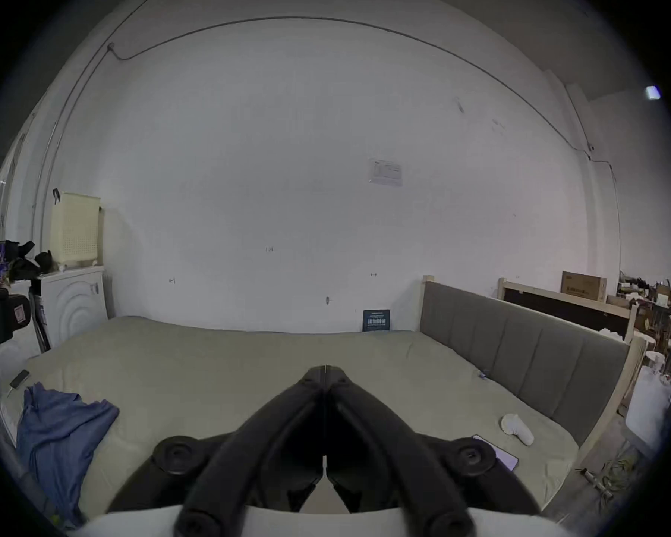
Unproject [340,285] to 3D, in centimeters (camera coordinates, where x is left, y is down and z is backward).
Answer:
(-2.9, 9.5, -121.3)

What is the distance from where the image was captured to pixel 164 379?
50.9 cm

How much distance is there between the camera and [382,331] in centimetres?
121.1

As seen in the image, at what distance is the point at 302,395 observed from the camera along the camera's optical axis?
0.254 ft

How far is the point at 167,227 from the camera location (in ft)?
3.364

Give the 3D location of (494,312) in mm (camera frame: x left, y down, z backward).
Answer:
(-612, 161, -654)

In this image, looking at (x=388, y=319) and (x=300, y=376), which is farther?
(x=388, y=319)

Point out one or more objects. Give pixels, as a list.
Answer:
- blue shirt (59, 427)
- grey headboard (513, 346)

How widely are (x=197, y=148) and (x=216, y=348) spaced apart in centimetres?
119.2

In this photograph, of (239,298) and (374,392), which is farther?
(239,298)

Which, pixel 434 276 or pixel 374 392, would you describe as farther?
pixel 434 276

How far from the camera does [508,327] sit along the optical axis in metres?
0.573

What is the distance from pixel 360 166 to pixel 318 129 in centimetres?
35.3

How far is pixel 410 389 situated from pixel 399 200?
1034mm

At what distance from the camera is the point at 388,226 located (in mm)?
1228

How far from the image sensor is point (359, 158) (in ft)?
3.841

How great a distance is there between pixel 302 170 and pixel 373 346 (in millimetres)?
1031

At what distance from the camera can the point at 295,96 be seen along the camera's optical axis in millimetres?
1082
